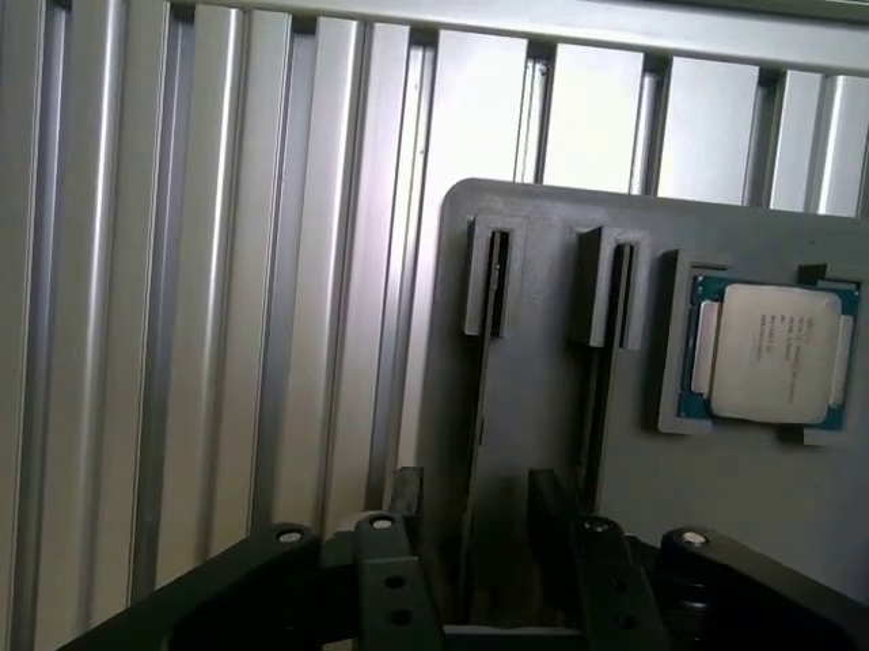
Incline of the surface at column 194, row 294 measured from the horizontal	0 degrees
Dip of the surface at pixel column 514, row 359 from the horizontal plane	1 degree
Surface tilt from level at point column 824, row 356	5 degrees
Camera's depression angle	88 degrees
